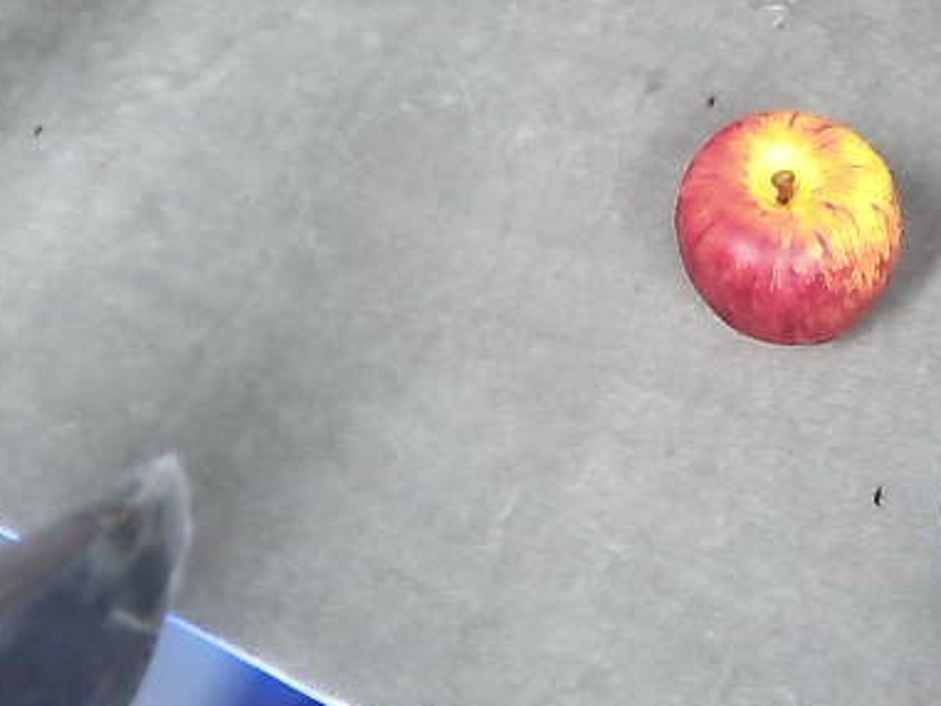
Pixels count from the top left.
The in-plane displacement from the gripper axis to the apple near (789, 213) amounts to 7 cm right and 3 cm down.
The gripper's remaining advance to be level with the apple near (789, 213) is 21 cm.
